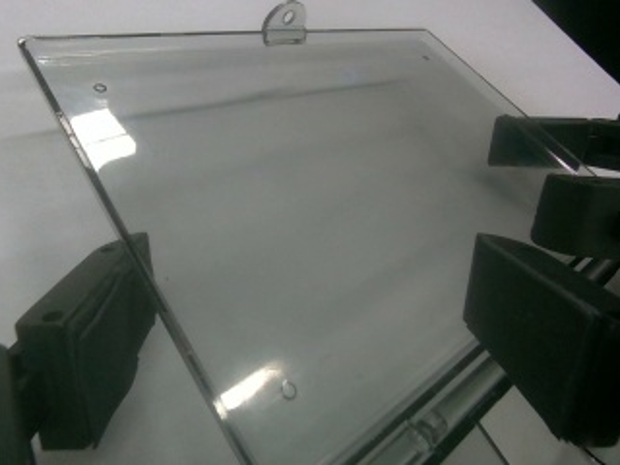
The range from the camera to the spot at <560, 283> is 76 mm.
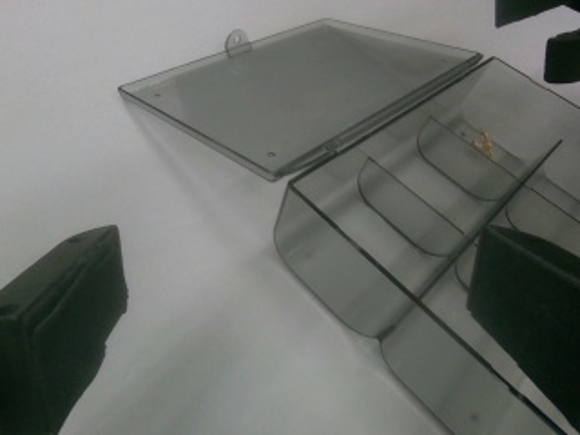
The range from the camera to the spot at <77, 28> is 242 mm.
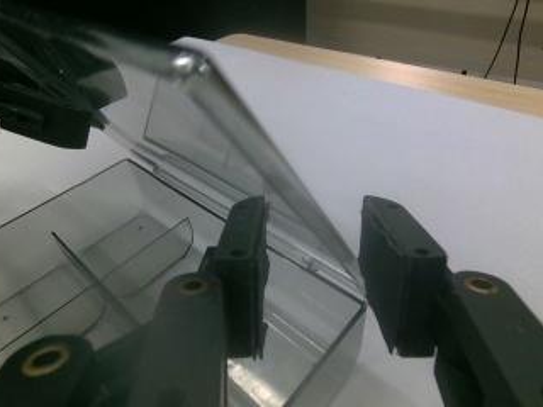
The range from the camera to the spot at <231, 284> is 74 mm.
